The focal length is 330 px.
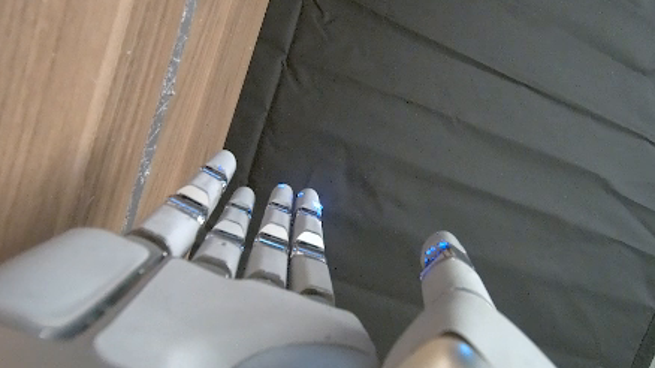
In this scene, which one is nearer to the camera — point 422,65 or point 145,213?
point 145,213

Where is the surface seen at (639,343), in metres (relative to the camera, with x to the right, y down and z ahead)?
(0.557, 0.265, 0.607)

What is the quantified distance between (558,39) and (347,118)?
35.7cm

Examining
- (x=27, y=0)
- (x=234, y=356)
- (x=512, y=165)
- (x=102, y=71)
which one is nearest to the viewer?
(x=234, y=356)

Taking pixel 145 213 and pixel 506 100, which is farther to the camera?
pixel 506 100

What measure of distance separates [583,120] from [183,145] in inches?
24.20

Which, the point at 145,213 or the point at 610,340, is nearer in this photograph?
the point at 145,213

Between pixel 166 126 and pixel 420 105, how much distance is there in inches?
15.44

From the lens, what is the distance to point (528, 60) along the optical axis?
1.818ft

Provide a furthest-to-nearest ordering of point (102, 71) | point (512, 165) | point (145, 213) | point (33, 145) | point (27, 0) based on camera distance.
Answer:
point (512, 165) → point (145, 213) → point (102, 71) → point (33, 145) → point (27, 0)

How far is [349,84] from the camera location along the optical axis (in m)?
0.529

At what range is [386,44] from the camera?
531mm

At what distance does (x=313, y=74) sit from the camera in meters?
0.523

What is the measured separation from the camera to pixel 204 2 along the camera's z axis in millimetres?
278

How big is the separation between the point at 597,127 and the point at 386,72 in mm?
362

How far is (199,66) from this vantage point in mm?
310

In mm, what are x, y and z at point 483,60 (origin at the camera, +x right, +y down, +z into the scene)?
(246, -179, 547)

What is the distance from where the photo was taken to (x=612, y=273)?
1.940 feet

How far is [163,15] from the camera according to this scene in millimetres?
220

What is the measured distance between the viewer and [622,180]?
1.908 ft

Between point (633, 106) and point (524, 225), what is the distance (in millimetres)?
252

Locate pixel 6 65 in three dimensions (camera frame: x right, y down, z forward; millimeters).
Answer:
(-118, -40, 121)

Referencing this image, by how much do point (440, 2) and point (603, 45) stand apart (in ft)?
0.906
